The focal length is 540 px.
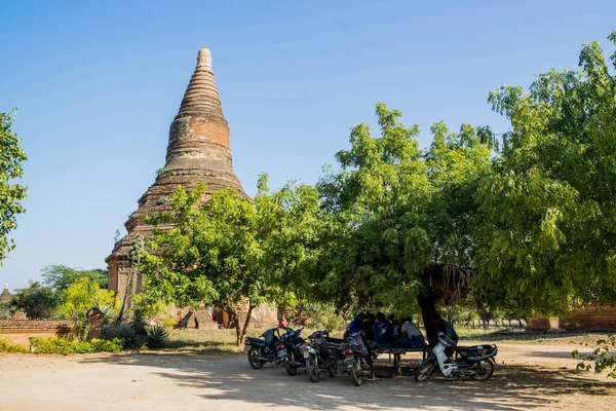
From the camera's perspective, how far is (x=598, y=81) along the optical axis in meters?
9.22

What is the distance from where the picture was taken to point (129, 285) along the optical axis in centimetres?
2606

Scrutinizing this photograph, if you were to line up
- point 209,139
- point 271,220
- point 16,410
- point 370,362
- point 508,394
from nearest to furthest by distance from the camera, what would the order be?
point 16,410, point 508,394, point 370,362, point 271,220, point 209,139

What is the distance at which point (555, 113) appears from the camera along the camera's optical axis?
9766mm

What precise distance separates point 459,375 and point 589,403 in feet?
8.17

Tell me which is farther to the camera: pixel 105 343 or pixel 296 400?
pixel 105 343

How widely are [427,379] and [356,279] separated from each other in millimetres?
2327

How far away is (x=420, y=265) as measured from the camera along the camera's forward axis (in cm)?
1000

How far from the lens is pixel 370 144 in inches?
498

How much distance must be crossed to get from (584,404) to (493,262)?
7.70ft

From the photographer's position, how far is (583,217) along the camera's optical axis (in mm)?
7414

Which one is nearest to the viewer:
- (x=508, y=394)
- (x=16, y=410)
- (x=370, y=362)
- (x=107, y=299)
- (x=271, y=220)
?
(x=16, y=410)

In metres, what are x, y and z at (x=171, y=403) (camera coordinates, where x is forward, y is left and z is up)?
(7.76, 1.96, -2.85)

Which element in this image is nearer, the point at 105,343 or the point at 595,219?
the point at 595,219

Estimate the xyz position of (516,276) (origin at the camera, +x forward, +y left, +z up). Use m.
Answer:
(8.51, -3.31, -1.13)

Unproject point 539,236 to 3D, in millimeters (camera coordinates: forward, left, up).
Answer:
(7223, -3110, -421)

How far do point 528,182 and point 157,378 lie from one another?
305 inches

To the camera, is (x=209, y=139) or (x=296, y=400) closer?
(x=296, y=400)

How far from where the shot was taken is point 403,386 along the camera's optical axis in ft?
31.2

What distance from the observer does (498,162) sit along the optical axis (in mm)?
9461

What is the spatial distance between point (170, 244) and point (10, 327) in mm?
5560

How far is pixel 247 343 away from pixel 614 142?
29.2 ft

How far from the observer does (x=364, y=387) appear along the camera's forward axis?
9.40 m
